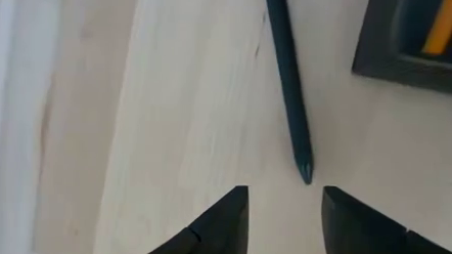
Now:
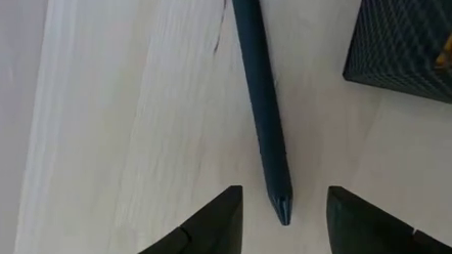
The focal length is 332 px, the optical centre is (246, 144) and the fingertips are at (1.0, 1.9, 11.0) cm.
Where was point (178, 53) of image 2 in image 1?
[228, 57]
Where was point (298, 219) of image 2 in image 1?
[317, 181]
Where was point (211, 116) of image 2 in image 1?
[252, 104]
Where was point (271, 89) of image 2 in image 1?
[297, 82]
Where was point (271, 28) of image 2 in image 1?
[297, 35]
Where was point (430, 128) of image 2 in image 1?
[420, 109]
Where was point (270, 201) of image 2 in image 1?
[296, 167]
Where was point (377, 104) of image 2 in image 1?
[379, 92]
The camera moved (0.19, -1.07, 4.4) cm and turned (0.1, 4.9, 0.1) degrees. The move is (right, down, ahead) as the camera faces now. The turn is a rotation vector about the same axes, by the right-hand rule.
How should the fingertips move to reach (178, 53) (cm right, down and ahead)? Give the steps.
Same point in image 1: (228, 57)
Lens distortion: small
Corrected for the turn = (228, 57) rotated by (-0.1, -4.9, -0.1) degrees = (199, 57)
Disparity in x = 199 − 178 = 21 px
Pixels from centre = 199 − 246 = -47 px
Depth = (focal length × move right − pixels from centre × move ahead) ÷ disparity = (332 × 0.19 − (-47) × 4.4) ÷ 21 = (63.08 − (-206.8)) ÷ 21 = 269.88 ÷ 21 = 12.9 cm
Right of the camera = (x − centre x) × depth ÷ focal length = (178 − 246) × 12.9 ÷ 332 = -2.6 cm
Down from the camera = (y − centre y) × depth ÷ focal length = (53 − 144) × 12.9 ÷ 332 = -3.5 cm
From the fingertips = (right, down, depth) − fingertips = (-2.6, -3.5, 12.9) − (1.0, 1.9, 11.0) = (-3.6, -5.4, 1.9) cm
Would the fingertips close on that exact spot? no
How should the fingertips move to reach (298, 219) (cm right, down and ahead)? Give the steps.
Same point in image 1: (317, 181)
Lens distortion: small
Corrected for the turn = (317, 181) rotated by (-0.1, -4.9, -0.1) degrees = (288, 181)
Disparity in y = 181 − 219 = -38 px
Pixels from centre = 181 − 144 = 37 px
Depth = (focal length × move down − pixels from centre × move ahead) ÷ disparity = (332 × (-1.07) − 37 × 4.4) ÷ (-38) = (-355.24 − 162.8) ÷ (-38) = -518.04 ÷ (-38) = 13.6 cm
Right of the camera = (x − centre x) × depth ÷ focal length = (298 − 246) × 13.6 ÷ 332 = 2.1 cm
Down from the camera = (y − centre y) × depth ÷ focal length = (219 − 144) × 13.6 ÷ 332 = 3.1 cm
From the fingertips = (right, down, depth) − fingertips = (2.1, 3.1, 13.6) − (1.0, 1.9, 11.0) = (1.1, 1.2, 2.6) cm
Would the fingertips close on that exact spot? no
